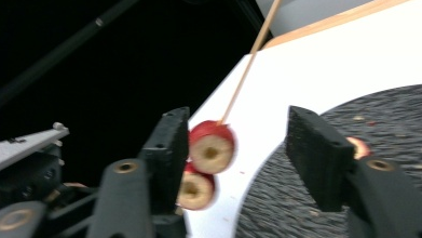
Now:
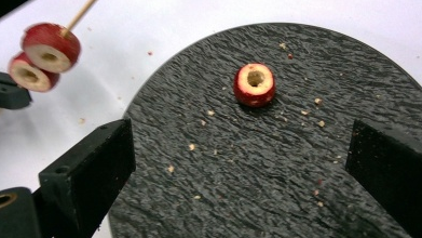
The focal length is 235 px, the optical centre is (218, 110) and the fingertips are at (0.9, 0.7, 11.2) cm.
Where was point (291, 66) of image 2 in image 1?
[377, 131]
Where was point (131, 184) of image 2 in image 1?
out of view
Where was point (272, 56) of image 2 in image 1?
[353, 131]
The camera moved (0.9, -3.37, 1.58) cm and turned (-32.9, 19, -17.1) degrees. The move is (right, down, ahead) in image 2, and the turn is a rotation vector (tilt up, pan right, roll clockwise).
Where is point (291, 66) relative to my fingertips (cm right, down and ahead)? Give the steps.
Same point in image 1: (377, 131)
Lens distortion: small
Corrected for the turn = (377, 131) rotated by (32.9, -19, 17.1) degrees = (295, 29)
Shift in y = 29 − 66 = -37 px
Pixels from centre = 29 − 110 = -81 px
Depth = (focal length × move down − pixels from centre × move ahead) / shift = (235 × (-3.37) − (-81) × 1.58) / (-37) = (-791.95 − (-127.98)) / (-37) = -663.97 / (-37) = 17.9 cm
Right of the camera = (x − centre x) × depth / focal length = (291 − 218) × 17.9 / 235 = 5.6 cm
Down from the camera = (y − centre y) × depth / focal length = (66 − 110) × 17.9 / 235 = -3.4 cm
From the fingertips = (right, down, depth) − fingertips = (5.6, -3.4, 17.9) − (0.9, 0.7, 11.2) = (4.7, -4.1, 6.7) cm
Between the fingers? no
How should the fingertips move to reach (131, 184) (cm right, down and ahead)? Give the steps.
Same point in image 1: out of view, so can't triangulate
Depth by eye ≈ 15.8 cm
Right of the camera = (x − centre x) × depth / focal length = (131 − 218) × 15.8 / 235 = -5.8 cm
Down from the camera = (y − centre y) × depth / focal length = (184 − 110) × 15.8 / 235 = 5.0 cm
From the fingertips = (right, down, depth) − fingertips = (-5.8, 5.0, 15.8) − (0.9, 0.7, 11.2) = (-6.7, 4.3, 4.6) cm
Between the fingers? no
